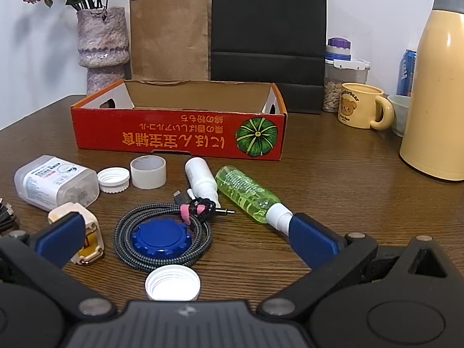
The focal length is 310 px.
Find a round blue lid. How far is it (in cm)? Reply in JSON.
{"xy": [160, 237], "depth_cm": 26.8}
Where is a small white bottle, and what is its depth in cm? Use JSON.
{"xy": [202, 182], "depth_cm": 34.5}
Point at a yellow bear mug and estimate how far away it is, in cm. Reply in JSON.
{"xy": [359, 100], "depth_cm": 56.0}
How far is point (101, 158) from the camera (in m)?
0.46
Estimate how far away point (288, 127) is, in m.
0.59
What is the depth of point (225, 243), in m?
0.28
